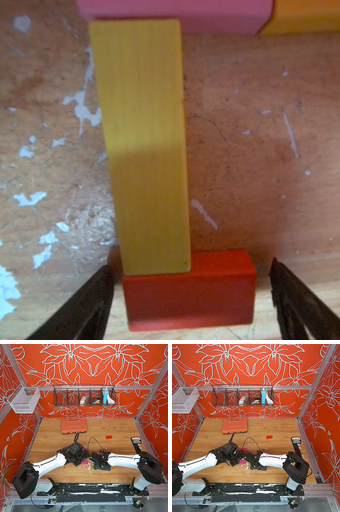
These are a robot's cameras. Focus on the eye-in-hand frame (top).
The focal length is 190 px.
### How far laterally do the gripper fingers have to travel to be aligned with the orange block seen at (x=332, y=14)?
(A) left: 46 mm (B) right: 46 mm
B

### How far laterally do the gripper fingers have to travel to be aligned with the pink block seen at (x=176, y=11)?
Left: 6 mm

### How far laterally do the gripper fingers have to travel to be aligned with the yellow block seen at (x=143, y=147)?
Left: 19 mm

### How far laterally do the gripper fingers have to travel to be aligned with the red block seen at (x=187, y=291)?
Left: 3 mm

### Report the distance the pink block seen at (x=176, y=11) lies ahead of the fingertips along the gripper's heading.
11 mm

